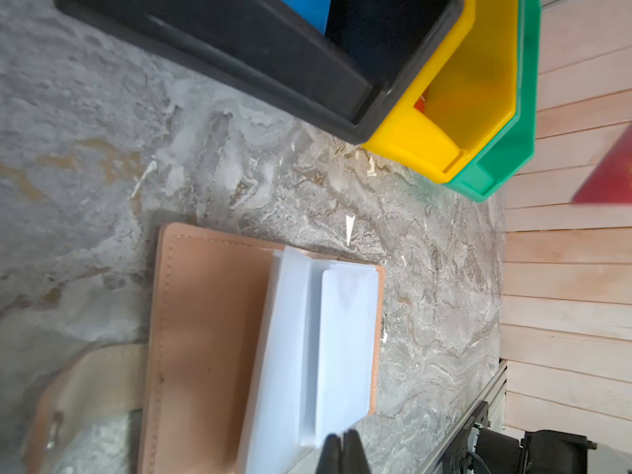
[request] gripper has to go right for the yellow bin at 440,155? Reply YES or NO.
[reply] YES.
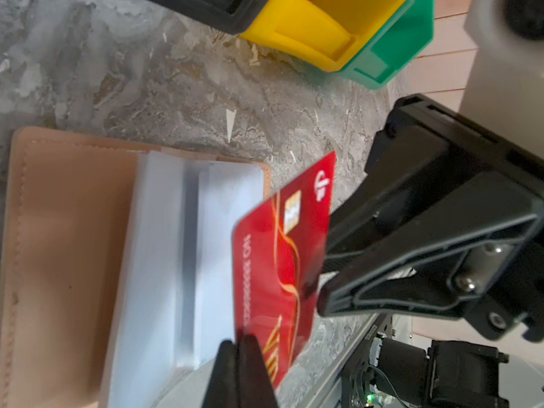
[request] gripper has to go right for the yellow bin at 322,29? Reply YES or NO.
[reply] YES.
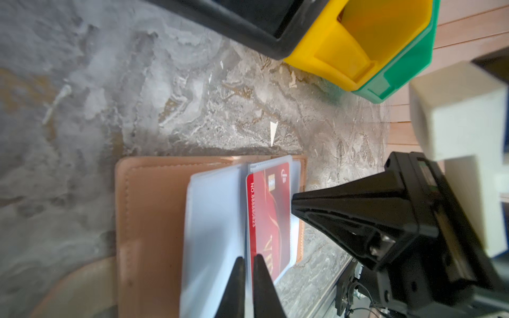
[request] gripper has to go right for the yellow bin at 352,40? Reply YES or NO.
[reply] YES.
